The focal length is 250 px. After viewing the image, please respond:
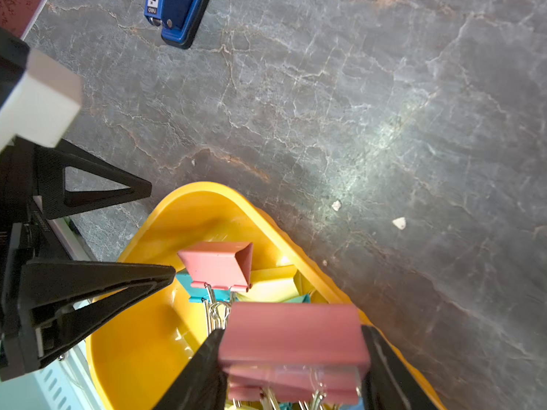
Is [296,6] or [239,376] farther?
[296,6]

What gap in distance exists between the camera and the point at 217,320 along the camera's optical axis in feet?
0.711

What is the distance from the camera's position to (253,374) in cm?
7.5

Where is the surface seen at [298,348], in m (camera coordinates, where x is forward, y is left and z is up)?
(0.073, -0.008, -0.040)

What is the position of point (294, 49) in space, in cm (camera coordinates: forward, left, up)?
(22.2, -2.0, 13.1)

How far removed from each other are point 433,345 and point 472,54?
7.77 inches

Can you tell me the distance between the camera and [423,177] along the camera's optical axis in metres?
0.177

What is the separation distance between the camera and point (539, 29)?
6.11 inches

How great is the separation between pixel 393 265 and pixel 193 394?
0.161 m

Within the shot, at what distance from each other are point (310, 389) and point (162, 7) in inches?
11.70

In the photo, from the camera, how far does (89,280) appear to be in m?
0.141

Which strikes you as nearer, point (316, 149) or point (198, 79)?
point (316, 149)

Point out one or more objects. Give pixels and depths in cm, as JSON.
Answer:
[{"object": "pink clip", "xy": [287, 329], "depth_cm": 7.8}]

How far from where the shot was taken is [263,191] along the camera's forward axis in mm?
224

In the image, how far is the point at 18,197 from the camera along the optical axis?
0.151 m

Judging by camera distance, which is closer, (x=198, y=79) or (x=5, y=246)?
(x=5, y=246)

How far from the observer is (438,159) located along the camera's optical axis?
0.570 feet
